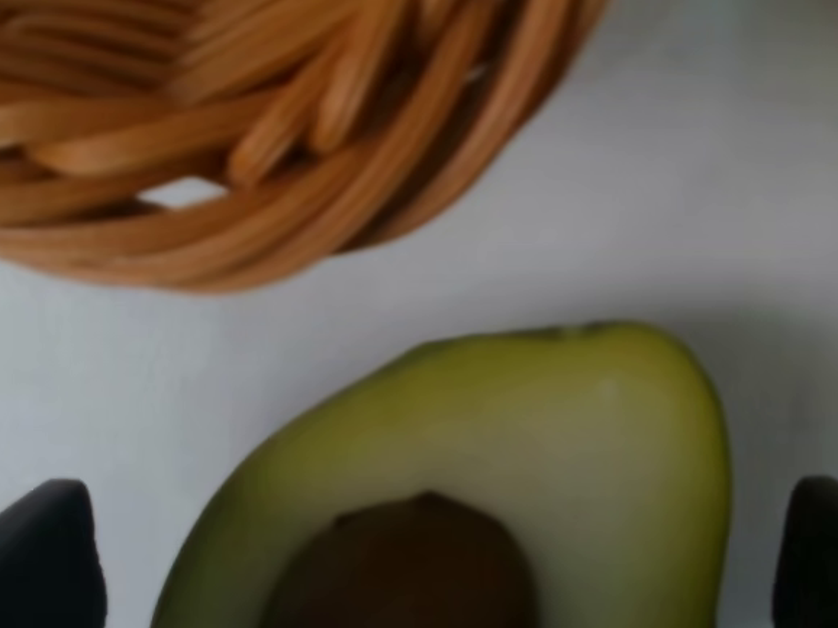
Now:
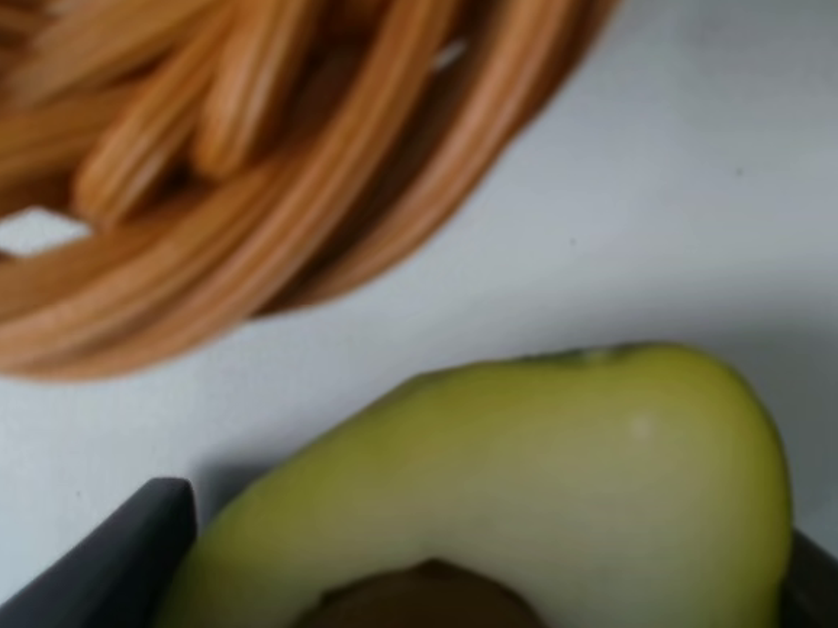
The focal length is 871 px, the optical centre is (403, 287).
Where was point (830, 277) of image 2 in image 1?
[789, 266]
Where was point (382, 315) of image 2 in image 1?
[411, 293]
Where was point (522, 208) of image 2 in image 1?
[530, 204]
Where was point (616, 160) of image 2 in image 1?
[610, 165]
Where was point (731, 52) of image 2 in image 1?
[705, 77]
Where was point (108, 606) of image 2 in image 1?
on the gripper
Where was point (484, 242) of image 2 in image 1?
[499, 233]
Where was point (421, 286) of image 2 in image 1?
[444, 269]
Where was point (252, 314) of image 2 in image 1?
[337, 249]
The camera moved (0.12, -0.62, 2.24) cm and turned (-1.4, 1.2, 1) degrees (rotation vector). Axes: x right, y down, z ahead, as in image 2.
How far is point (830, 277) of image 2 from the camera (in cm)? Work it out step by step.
Same point in image 1: (789, 266)
Lens distortion: small
Without the rotation = (789, 266) rotated by (1.4, -1.2, -1) degrees = (767, 238)
Shift in x = 767 - 830 = -63 px
Pixels from centre = 767 - 403 = 364 px
Depth = (focal length × move right - pixels from centre × move ahead) / shift = (871 × 0.12 - 364 × 2.24) / (-63) = (104.52 - 815.36) / (-63) = -710.84 / (-63) = 11.3 cm
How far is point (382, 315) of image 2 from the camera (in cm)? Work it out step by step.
Same point in image 1: (411, 293)
Lens distortion: small
Without the rotation = (411, 293) rotated by (1.4, -1.2, -1) degrees = (393, 272)
Shift in y = 272 - 315 = -43 px
Pixels from centre = 272 - 287 = -15 px
Depth = (focal length × move down - pixels from centre × move ahead) / shift = (871 × (-0.62) - (-15) × 2.24) / (-43) = (-540.02 - (-33.6)) / (-43) = -506.42 / (-43) = 11.8 cm
